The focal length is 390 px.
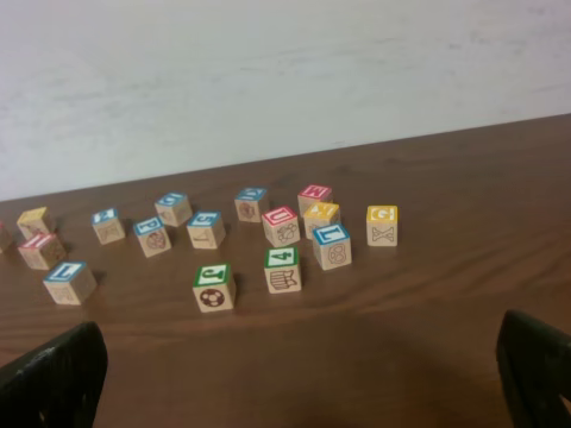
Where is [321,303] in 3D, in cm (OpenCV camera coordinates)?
(3.2, 7.8, 33.6)

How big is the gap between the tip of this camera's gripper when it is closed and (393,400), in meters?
0.19

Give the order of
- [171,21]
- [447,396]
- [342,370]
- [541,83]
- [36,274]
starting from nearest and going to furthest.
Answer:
[447,396], [342,370], [36,274], [171,21], [541,83]

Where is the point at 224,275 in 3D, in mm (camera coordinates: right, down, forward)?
(-54, 54, 341)

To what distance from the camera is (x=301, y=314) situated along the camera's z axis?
32.9 cm

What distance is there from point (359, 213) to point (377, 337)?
18.3 centimetres

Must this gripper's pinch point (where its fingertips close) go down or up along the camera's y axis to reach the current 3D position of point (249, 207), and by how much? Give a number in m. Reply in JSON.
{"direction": "up", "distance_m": 0.042}

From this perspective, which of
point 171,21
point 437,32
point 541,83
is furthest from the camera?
point 541,83

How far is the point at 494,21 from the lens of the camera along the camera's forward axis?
0.55 meters

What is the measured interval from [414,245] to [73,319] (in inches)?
13.29

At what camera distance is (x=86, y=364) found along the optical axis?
8.5 cm

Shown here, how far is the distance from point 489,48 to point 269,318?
1.711 feet

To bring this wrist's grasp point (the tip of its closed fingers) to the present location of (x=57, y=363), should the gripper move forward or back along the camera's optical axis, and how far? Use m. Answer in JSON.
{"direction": "back", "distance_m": 0.018}

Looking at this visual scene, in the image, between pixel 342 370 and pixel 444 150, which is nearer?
pixel 342 370

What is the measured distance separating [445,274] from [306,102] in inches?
13.61

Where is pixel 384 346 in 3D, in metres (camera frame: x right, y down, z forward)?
(0.075, 0.100, 0.289)

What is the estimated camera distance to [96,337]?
9.1cm

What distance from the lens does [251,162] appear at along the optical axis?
0.62 m

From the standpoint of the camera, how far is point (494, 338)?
0.28 m

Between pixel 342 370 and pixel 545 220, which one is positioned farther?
pixel 545 220

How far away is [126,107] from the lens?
569 mm

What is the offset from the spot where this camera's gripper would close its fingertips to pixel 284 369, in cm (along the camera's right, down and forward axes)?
(-0.2, 8.1, 19.1)

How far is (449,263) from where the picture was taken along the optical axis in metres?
0.36

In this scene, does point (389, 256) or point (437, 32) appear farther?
point (437, 32)

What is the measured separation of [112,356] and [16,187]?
443 mm

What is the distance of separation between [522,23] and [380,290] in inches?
19.17

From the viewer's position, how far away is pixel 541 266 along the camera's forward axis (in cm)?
33.7
